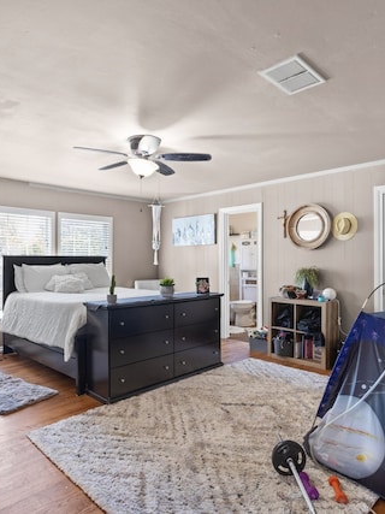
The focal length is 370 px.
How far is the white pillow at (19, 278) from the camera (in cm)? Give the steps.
Endpoints: (16, 265), (21, 292)
Physical span ≈ 36.9 cm
Apparent span = √((21 - 16)² + (292 - 265)²) = 27 px
Distance = focal length × physical span / apparent span = 370 × 36.9 / 27 = 505.7 cm
